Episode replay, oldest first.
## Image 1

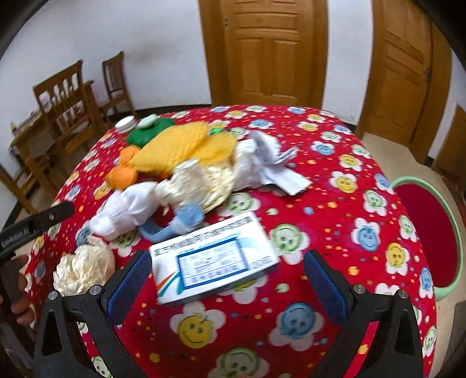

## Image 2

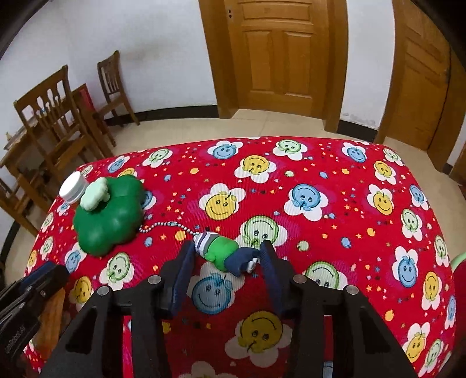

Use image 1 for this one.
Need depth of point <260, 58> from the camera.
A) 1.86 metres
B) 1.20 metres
B) 1.20 metres

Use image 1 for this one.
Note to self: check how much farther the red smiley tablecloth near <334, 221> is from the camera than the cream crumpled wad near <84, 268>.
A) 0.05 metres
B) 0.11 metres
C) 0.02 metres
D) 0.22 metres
A) 0.05 metres

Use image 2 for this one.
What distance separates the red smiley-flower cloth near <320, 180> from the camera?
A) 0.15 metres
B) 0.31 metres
A) 0.15 metres

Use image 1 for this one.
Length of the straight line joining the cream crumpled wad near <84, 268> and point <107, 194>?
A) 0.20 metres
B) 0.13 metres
B) 0.13 metres

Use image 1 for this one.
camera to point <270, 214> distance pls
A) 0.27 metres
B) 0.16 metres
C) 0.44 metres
B) 0.16 metres

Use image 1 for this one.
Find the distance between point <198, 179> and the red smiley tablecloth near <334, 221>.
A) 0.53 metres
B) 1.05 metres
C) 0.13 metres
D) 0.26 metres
C) 0.13 metres

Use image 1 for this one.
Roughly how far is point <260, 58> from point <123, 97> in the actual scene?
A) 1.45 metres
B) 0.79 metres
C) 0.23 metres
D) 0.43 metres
A) 1.45 metres

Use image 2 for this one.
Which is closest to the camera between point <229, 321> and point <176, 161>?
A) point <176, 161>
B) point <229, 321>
B) point <229, 321>

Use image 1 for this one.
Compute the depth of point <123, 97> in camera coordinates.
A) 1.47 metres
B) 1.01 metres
A) 1.47 metres

